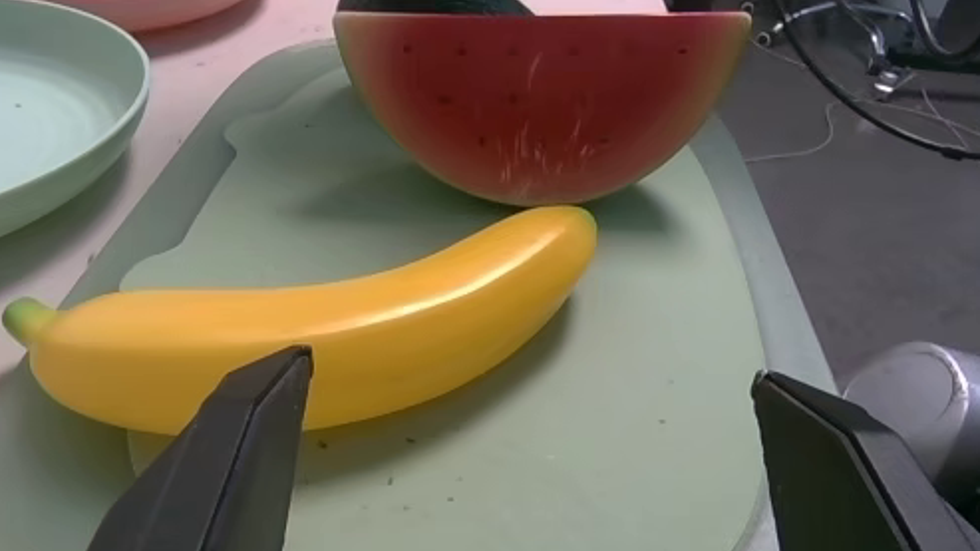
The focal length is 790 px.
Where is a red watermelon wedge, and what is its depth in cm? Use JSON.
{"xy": [531, 112], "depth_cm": 25.2}
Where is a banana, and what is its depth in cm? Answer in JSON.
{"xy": [398, 337], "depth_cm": 18.4}
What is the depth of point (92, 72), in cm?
31.7
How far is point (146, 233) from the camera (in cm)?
26.1
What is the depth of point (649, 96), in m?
0.252
